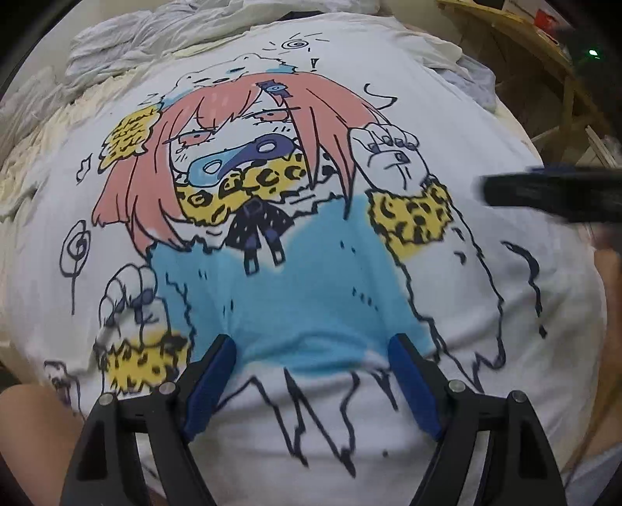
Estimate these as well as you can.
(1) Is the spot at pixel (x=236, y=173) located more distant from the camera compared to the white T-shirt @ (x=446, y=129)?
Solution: No
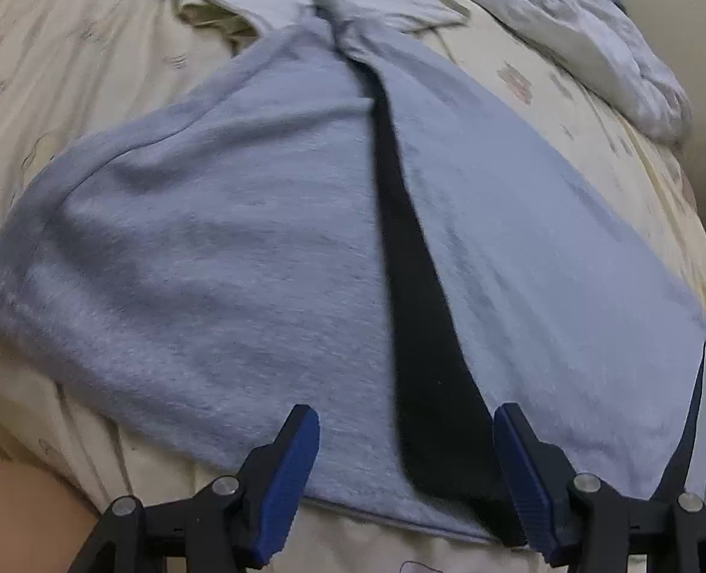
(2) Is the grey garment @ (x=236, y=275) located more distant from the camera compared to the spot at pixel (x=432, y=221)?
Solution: No
